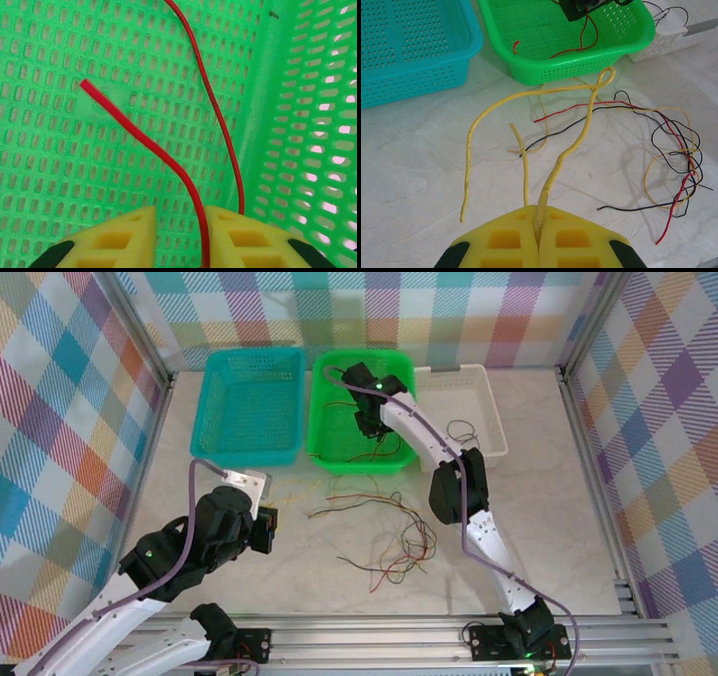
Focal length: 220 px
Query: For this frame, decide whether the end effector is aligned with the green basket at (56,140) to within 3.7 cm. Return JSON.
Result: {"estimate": false}
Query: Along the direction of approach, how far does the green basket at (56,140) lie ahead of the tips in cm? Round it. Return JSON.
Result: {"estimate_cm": 4}
